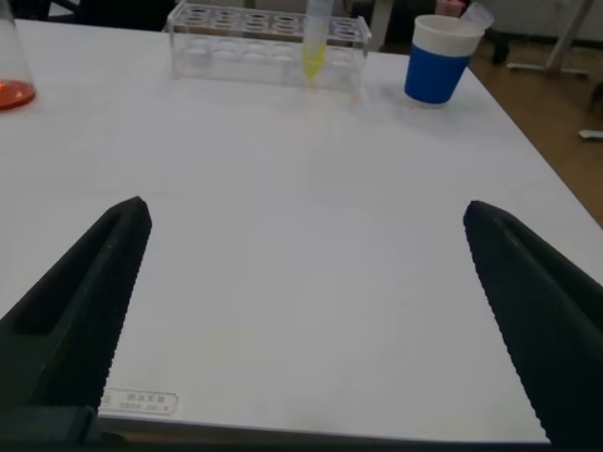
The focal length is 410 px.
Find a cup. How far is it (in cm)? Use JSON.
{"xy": [446, 39], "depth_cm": 44.4}
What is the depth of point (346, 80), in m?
0.527
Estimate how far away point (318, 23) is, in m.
0.482
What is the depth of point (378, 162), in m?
0.406
